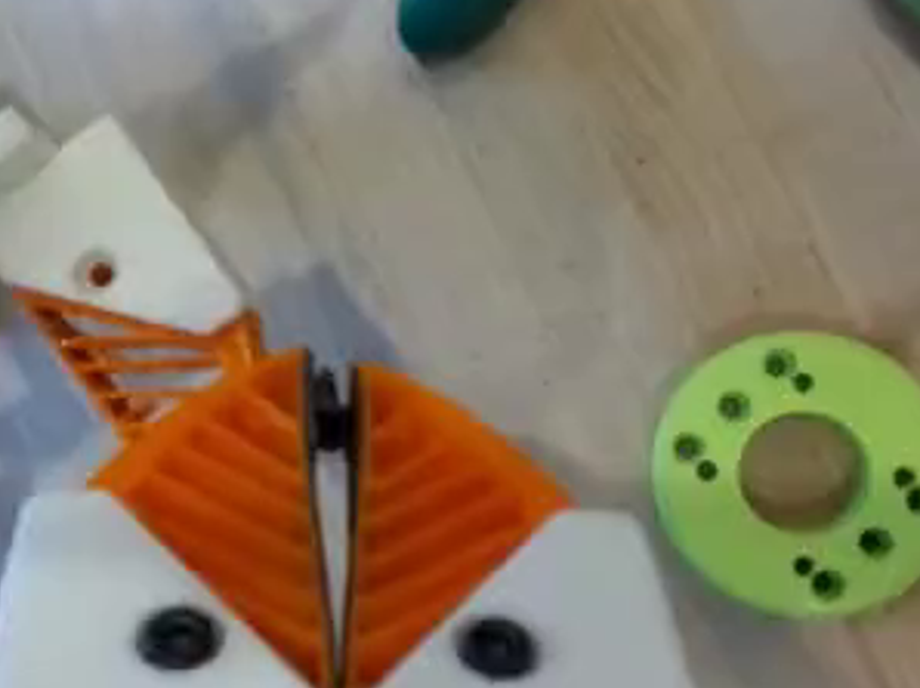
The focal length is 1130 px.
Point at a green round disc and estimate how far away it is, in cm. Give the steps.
Pixel: (825, 572)
Edge pixels: (805, 334), (805, 615)
Size in the image = 615 - 334 = 281 px
True size: about 8.6 cm
Depth = focal length * true size / size in the image = 1130 * 8.6 / 281 = 34.6 cm
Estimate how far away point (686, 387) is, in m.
0.359
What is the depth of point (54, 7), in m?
0.443
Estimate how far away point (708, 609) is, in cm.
37.0
